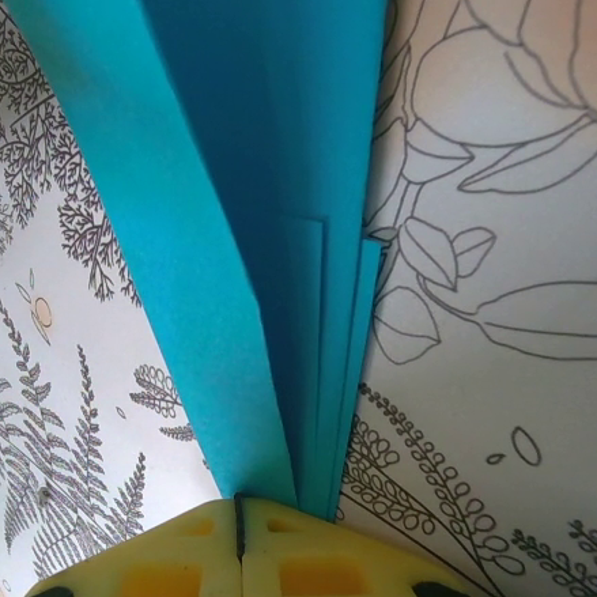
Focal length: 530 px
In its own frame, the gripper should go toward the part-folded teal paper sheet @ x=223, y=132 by 0 cm left and 6 cm up.
